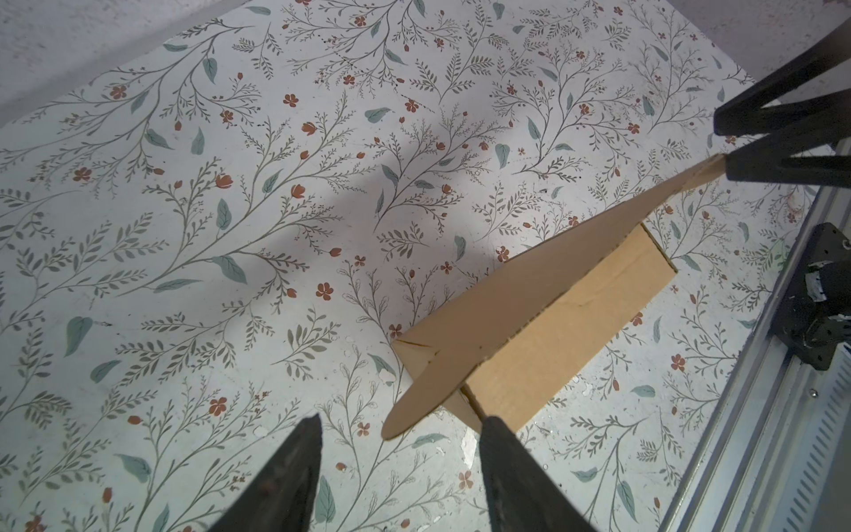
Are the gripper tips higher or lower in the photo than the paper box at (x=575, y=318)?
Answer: lower
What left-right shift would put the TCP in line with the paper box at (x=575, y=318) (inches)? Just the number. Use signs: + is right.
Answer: +3.6
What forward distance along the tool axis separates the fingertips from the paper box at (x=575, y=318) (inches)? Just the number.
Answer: 2.7
